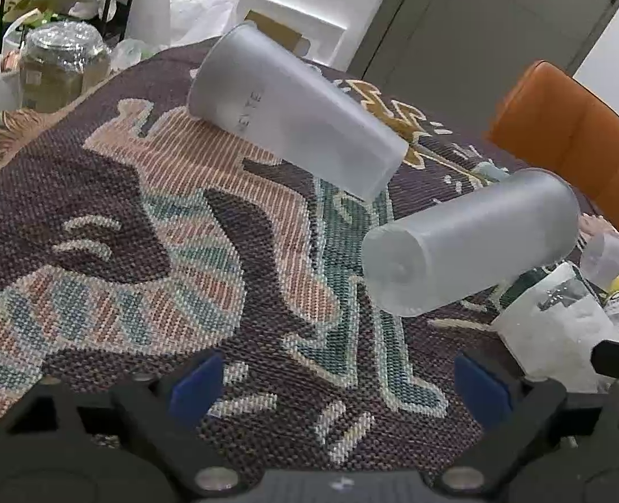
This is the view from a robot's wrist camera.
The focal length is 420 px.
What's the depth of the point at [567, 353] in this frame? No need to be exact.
21 cm, roughly.
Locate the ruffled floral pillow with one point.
There isn't a ruffled floral pillow in this view.
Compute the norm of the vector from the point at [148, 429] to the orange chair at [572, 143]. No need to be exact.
I get 97 cm.
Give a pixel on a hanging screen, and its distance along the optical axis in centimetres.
I can't answer that: there isn't a hanging screen in the photo.
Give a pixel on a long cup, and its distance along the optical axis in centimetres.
[470, 245], 23 cm
